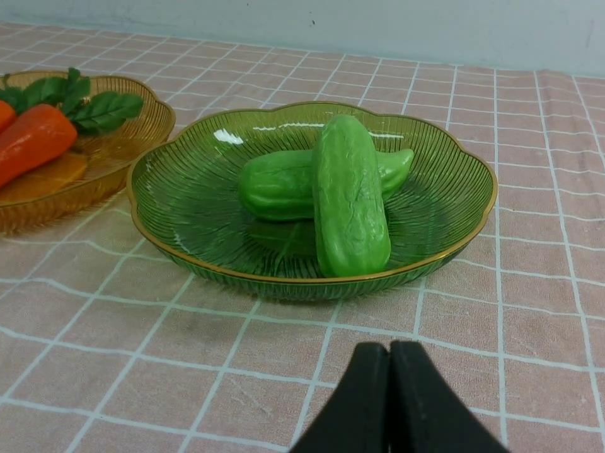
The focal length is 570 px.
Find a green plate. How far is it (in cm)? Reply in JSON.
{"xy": [244, 252], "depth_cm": 37.8}
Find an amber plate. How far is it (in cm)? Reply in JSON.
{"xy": [113, 150], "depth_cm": 48.7}
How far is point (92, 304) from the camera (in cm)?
33.5
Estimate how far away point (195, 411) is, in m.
0.277
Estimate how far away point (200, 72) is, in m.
0.672
